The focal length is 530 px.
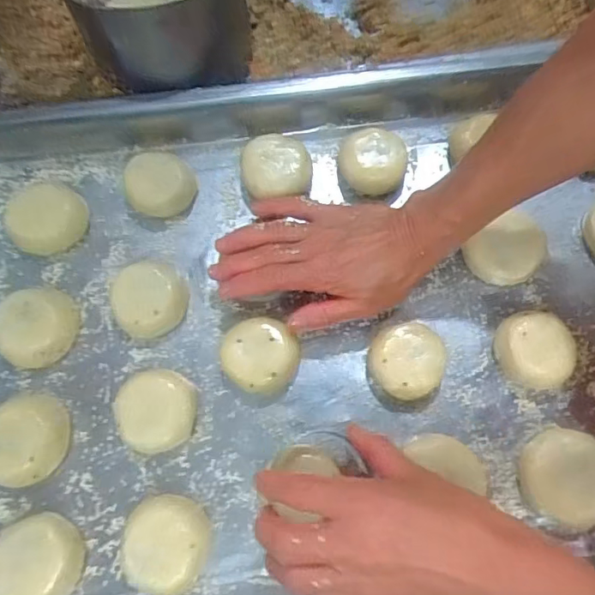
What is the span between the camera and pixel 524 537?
257 mm

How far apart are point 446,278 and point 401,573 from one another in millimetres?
218

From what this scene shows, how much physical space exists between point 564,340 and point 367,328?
142mm

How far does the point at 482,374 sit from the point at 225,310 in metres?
0.200

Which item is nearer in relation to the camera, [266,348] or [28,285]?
[266,348]

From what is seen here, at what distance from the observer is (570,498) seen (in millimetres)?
349

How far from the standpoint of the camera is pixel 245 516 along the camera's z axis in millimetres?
371

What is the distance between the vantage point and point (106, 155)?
1.445ft

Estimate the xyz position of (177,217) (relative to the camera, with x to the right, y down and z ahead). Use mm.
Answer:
(-97, -65, 431)

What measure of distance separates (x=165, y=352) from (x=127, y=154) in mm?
168

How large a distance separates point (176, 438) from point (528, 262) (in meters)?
0.285

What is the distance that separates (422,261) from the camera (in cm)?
36.2

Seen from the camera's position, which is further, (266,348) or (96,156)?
(96,156)

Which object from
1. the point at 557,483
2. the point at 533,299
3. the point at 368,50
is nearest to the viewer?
the point at 557,483

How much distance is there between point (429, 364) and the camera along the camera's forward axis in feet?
1.197

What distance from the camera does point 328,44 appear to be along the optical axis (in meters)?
0.499

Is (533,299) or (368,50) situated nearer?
(533,299)

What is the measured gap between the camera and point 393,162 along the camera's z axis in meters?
0.414

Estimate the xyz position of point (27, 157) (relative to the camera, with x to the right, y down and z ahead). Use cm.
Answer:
(-21.7, -11.4, 43.7)

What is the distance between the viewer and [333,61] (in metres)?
0.492

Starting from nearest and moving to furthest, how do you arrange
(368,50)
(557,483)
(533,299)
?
(557,483) → (533,299) → (368,50)

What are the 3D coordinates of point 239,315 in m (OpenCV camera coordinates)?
(-0.044, 0.013, 0.411)

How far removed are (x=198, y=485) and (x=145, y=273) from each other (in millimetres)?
153
